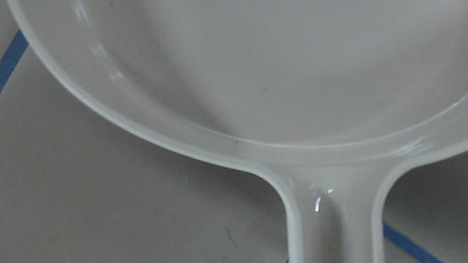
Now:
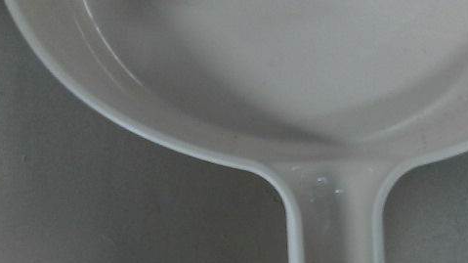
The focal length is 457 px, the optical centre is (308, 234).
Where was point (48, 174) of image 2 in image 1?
[89, 146]
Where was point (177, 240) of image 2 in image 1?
[157, 218]
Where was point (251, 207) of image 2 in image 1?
[214, 215]
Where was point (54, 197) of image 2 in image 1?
[87, 162]
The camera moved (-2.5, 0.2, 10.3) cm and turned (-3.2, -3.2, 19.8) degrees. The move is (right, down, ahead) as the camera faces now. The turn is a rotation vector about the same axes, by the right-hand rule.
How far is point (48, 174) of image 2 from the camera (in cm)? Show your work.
Match in image 1: (89, 146)
Lens distortion: small
With the camera's turn undone = (89, 146) rotated by (3.2, 3.2, -19.8) degrees = (97, 196)
Disparity in x = 97 - 48 = 49 px
Pixels from centre = 97 - 308 = -211 px
Depth = (focal length * move right - pixels from centre * move ahead) / disparity = (457 * (-2.5) - (-211) * 10.3) / 49 = (-1142.5 - (-2173.3)) / 49 = 1030.8 / 49 = 21.0 cm
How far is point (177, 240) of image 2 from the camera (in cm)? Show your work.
Match in image 1: (157, 218)
Lens distortion: small
With the camera's turn undone = (157, 218) rotated by (3.2, 3.2, -19.8) degrees = (183, 240)
Disparity in x = 183 - 177 = 6 px, too small to triangulate
Estimated depth: about 22.4 cm
